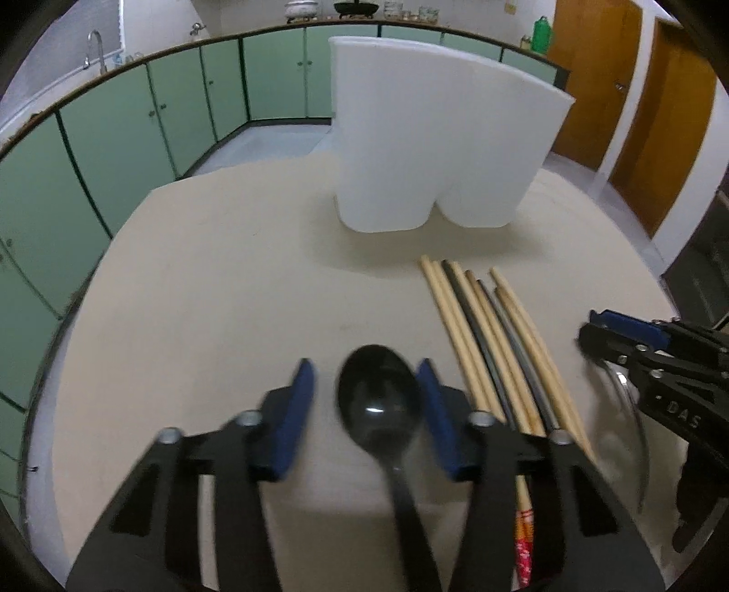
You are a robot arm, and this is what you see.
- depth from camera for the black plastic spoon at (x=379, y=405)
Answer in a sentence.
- I'd say 4.0 inches.
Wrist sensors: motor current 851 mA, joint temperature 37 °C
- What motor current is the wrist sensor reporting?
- The motor current is 851 mA.
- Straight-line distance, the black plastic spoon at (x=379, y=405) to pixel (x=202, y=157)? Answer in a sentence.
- My estimate is 69.4 inches.
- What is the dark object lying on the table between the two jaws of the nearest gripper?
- A spoon
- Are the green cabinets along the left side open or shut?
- Shut
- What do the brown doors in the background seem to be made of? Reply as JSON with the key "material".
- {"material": "wood"}
